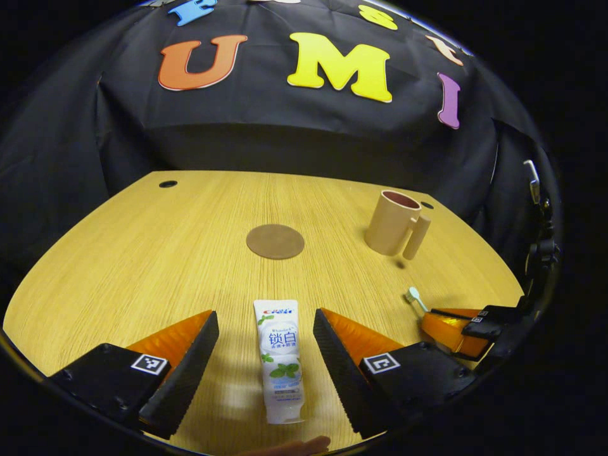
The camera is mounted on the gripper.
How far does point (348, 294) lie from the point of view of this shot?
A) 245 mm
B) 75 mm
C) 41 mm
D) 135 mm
A
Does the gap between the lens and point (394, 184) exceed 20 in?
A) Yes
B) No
A
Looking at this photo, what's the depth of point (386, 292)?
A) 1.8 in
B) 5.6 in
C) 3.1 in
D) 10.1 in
D
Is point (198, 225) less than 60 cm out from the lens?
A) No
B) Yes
B
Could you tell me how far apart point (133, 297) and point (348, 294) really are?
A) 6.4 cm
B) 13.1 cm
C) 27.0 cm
C
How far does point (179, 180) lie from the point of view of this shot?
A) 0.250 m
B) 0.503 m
B
